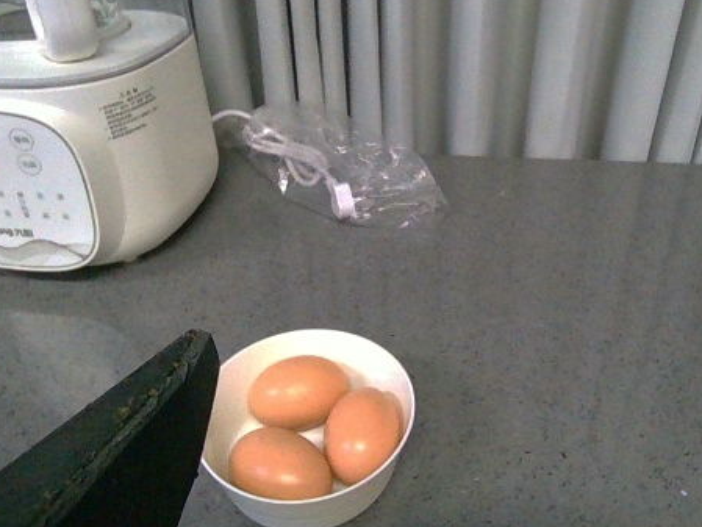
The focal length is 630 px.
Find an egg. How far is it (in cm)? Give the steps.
Pixel: (363, 430)
Edge pixels: (330, 462), (395, 397)
Apparent span = sqrt((395 - 330)**2 + (462 - 397)**2) = 92 px
Physical span ~ 5.1 cm
Distance from the camera = focal length * physical span / apparent span = 630 * 5.1 / 92 = 34.9 cm
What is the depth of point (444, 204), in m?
0.617
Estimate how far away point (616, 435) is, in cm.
37.7
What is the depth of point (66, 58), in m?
0.450
